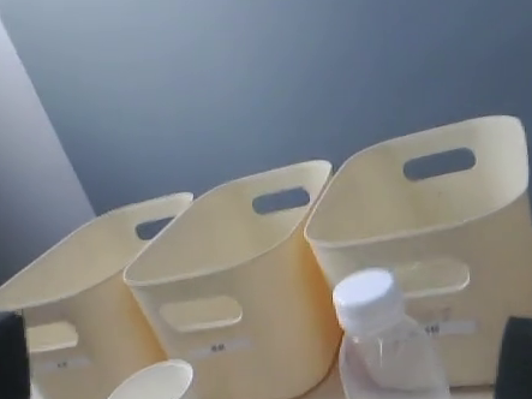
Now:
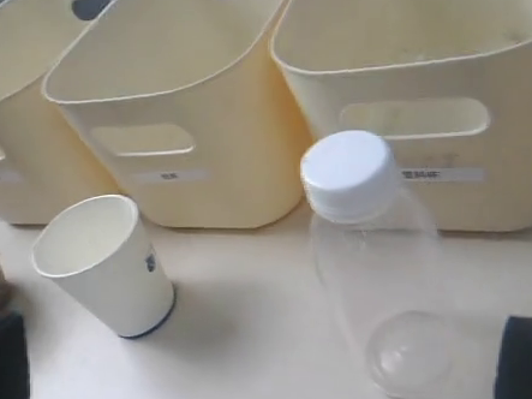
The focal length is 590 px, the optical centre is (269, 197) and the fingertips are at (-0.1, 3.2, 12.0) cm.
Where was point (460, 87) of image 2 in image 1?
[446, 250]
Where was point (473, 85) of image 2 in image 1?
[456, 249]
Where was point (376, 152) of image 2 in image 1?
[386, 279]
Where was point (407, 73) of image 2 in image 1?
[406, 241]
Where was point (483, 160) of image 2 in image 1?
[471, 312]
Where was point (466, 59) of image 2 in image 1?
[448, 227]
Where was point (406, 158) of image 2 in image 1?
[413, 313]
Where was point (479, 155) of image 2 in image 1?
[467, 308]
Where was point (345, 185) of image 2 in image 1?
[365, 299]
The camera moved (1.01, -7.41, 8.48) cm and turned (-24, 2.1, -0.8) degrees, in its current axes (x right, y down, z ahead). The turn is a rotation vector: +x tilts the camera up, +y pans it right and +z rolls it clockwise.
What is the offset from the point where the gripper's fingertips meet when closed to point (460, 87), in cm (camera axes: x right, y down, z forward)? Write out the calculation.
Match in image 1: (446, 250)
Lens distortion: small
With the camera's turn undone = (446, 250) rotated by (24, -2.1, 0.8) degrees = (432, -1)
Shift in y = -1 - 87 = -88 px
Pixels from centre = -1 - 197 = -198 px
Depth = (focal length · move down - pixels from centre · move ahead) / shift = (590 · (-7.41) - (-198) · 8.48) / (-88) = (-4371.9 - (-1679.04)) / (-88) = -2692.86 / (-88) = 30.6 cm
Right of the camera = (x - centre x) · depth / focal length = (460 - 269) · 30.6 / 590 = 9.9 cm
Down from the camera = (y - centre y) · depth / focal length = (87 - 197) · 30.6 / 590 = -5.7 cm
From the fingertips = (right, down, depth) - fingertips = (9.9, -5.7, 30.6) - (-0.1, 3.2, 12.0) = (10.0, -8.9, 18.6) cm
Would closing now pinch that exact spot? no
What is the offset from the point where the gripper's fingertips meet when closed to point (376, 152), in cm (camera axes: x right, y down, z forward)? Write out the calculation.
Match in image 1: (386, 279)
Lens distortion: small
With the camera's turn undone = (386, 279) rotated by (24, -2.1, 0.8) degrees = (367, 29)
Shift in y = 29 - 152 = -123 px
Pixels from centre = 29 - 197 = -168 px
Depth = (focal length · move down - pixels from centre · move ahead) / shift = (590 · (-7.41) - (-168) · 8.48) / (-123) = (-4371.9 - (-1424.64)) / (-123) = -2947.26 / (-123) = 24.0 cm
Right of the camera = (x - centre x) · depth / focal length = (376 - 269) · 24.0 / 590 = 4.4 cm
Down from the camera = (y - centre y) · depth / focal length = (152 - 197) · 24.0 / 590 = -1.8 cm
From the fingertips = (right, down, depth) - fingertips = (4.4, -1.8, 24.0) - (-0.1, 3.2, 12.0) = (4.5, -5.0, 12.0) cm
Would closing now pinch that exact spot? no
